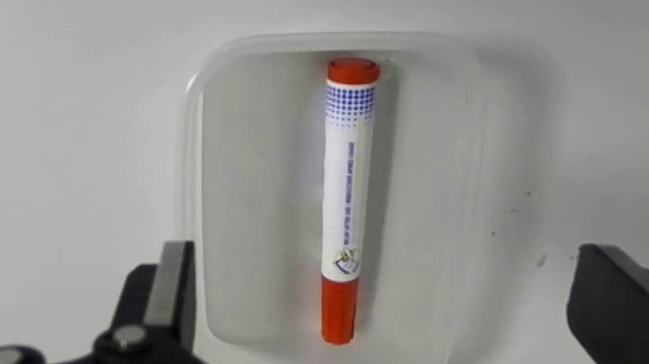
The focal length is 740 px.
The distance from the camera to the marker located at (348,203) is 32.4 centimeters.
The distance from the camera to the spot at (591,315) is 16.4 centimeters.
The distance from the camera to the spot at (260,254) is 32.5 centimeters.
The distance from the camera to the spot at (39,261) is 29.7 centimeters.
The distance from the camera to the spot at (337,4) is 29.1 centimeters.
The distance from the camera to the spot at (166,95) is 28.6 centimeters.
